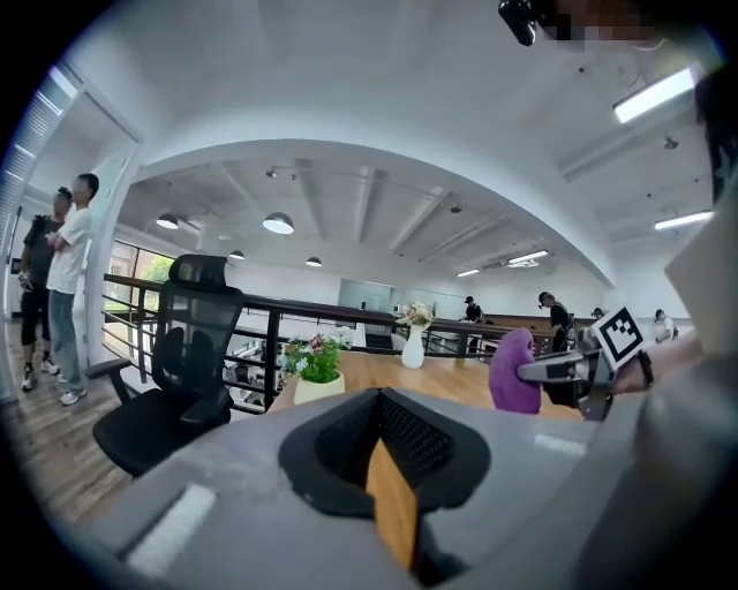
which of the point at x=308, y=312 and the point at x=368, y=164 does the camera see from farther away
=> the point at x=368, y=164
Say the depth of the point at x=321, y=382.
=> 356 millimetres
Of the point at x=308, y=154 and the point at x=301, y=376, which is a longer way from the camera?
=> the point at x=308, y=154
At what distance from the camera does the point at x=420, y=362 appear?
=> 765 millimetres
